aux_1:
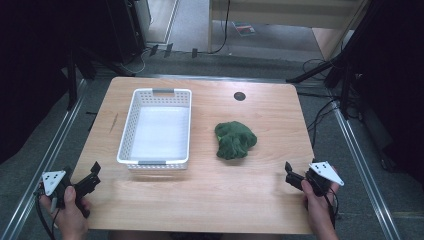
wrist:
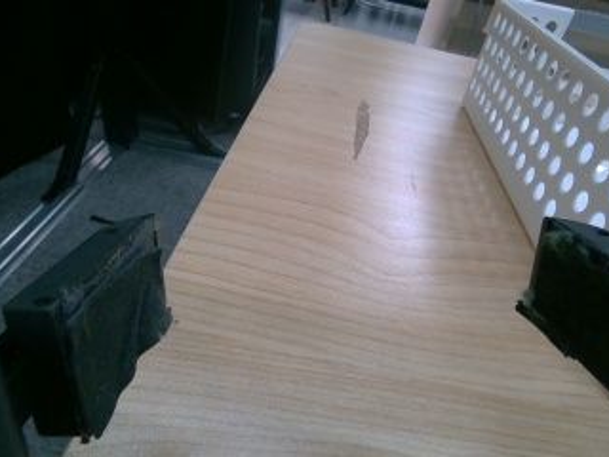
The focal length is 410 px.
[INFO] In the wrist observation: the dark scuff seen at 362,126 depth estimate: 27.2 centimeters
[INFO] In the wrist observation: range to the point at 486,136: 27.6 centimeters
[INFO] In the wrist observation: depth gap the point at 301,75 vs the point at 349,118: 4.5 centimeters
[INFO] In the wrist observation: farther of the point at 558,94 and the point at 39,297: The point at 558,94
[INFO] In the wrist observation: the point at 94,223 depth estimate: 101.6 centimeters
